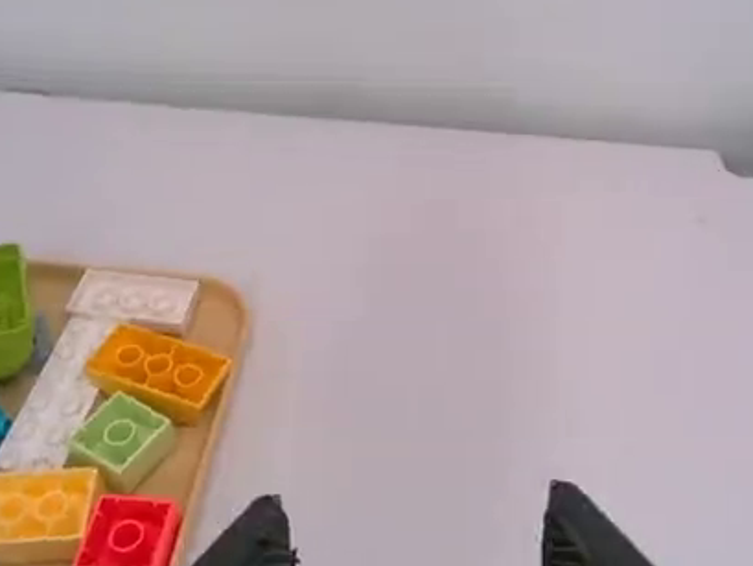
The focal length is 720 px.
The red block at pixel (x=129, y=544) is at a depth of 29.1 cm.
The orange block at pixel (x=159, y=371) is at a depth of 35.6 cm.
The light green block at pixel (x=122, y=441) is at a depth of 31.8 cm.
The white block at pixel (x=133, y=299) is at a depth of 39.5 cm.
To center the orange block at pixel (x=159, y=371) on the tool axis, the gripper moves 12.6 cm left and 13.2 cm down.
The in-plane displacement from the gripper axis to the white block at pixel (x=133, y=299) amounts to 15.4 cm left and 11.8 cm down.
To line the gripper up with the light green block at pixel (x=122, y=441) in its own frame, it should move 12.9 cm left and 13.8 cm down.
